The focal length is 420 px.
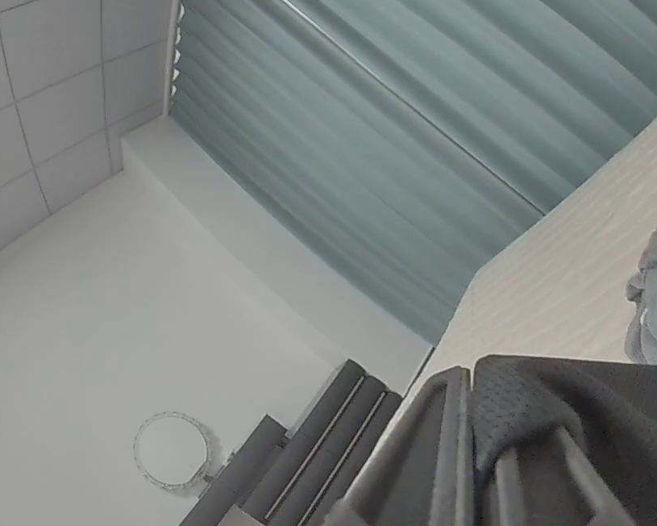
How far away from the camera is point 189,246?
133.39 inches

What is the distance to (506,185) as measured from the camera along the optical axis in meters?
1.829

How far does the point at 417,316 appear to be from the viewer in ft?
9.966

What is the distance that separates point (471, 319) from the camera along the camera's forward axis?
1.475 m

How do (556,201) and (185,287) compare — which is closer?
(556,201)

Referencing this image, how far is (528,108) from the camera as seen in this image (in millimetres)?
1512

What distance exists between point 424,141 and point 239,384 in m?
2.124

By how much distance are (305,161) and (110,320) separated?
1818 millimetres

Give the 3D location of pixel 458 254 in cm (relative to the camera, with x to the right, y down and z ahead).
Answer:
(73.6, -3.3, 235.2)

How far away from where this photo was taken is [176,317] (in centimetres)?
316.7

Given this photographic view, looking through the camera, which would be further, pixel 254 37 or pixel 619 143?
pixel 254 37

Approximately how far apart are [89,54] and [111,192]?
4.239 ft

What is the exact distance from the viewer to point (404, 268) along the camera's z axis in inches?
108.06

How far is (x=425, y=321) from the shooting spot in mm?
3028

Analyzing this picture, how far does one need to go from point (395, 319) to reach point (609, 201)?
2.340m

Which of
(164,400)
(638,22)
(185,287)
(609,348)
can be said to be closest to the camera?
(609,348)

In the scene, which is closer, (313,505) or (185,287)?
(313,505)

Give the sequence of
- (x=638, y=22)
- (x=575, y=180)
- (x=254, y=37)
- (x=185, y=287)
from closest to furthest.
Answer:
(x=638, y=22)
(x=575, y=180)
(x=254, y=37)
(x=185, y=287)

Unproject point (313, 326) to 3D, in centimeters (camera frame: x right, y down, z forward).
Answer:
(-10.7, 44.3, 306.7)

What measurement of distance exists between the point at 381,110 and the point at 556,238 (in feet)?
3.855

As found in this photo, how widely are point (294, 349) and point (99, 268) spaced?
5.135 ft

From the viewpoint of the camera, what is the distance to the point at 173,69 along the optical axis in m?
3.007

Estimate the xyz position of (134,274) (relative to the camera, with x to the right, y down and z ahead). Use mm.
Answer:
(-1460, 130, 3219)
